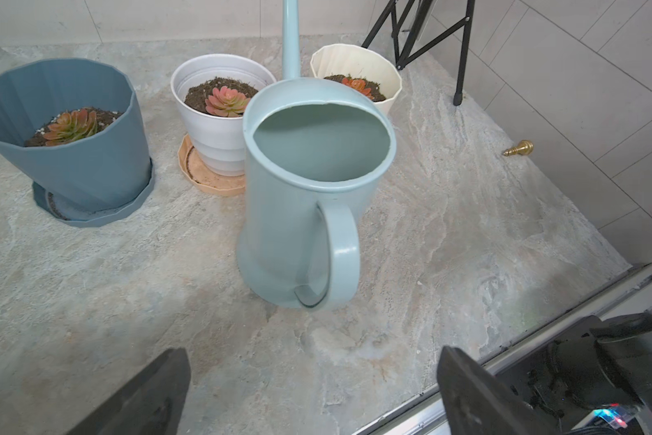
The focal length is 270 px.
Is the reddish succulent at (75, 125) sitting left or right of the fingertips?
left
Sideways adjustment for the blue-grey pot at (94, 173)? Measure in metres. Roughly is fine. Leave out the unit. Count right as positive.
-0.23
i need the depth for the watering can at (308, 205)
Measure in metres. Roughly is fine. Leave out the unit.
0.19
